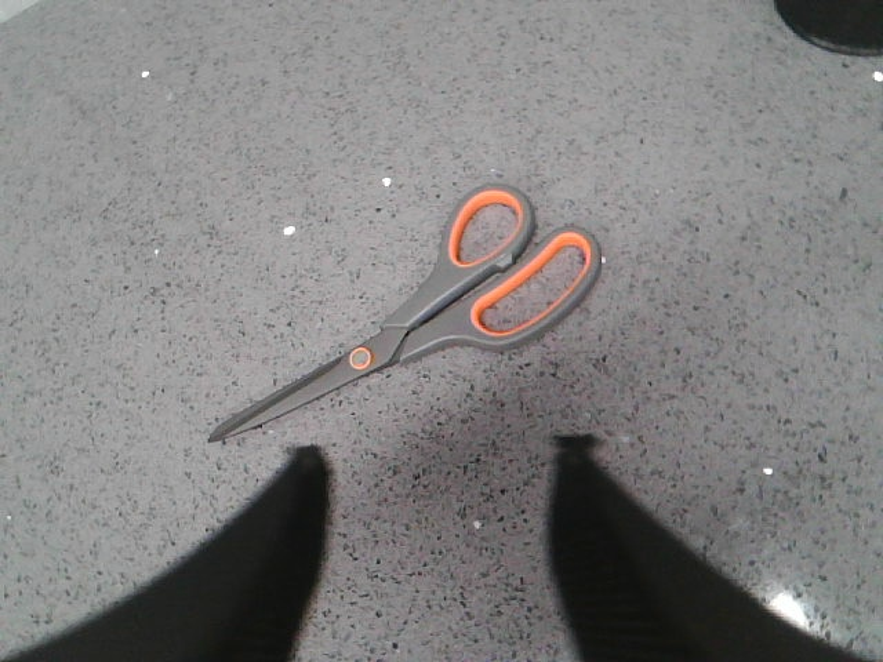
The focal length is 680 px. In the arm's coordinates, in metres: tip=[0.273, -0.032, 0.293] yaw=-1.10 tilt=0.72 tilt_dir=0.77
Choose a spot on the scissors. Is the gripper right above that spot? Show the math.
Scissors: at (442, 311)
Going straight down, the gripper lands at: (534, 521)
Gap right in the image ~ -0.042 m
Gap up in the image ~ 0.094 m
Image right, in the arm's axes = (cos(yaw), sin(yaw)) = (cos(-1.10), sin(-1.10)) = (0.454, -0.891)
Image up, in the arm's axes = (-sin(yaw), cos(yaw)) = (0.891, 0.454)
Move = gap right * image right + gap up * image up = -0.042 * (0.454, -0.891) + 0.094 * (0.891, 0.454) = (0.065, 0.080) m
New position = tip + move = (0.273, -0.032) + (0.065, 0.080) = (0.338, 0.048) m
Distance to move = sqrt(0.065**2 + 0.080**2) = 0.103 m
Lined up (within 0.02 m)? 0.103 >= 0.02, so no
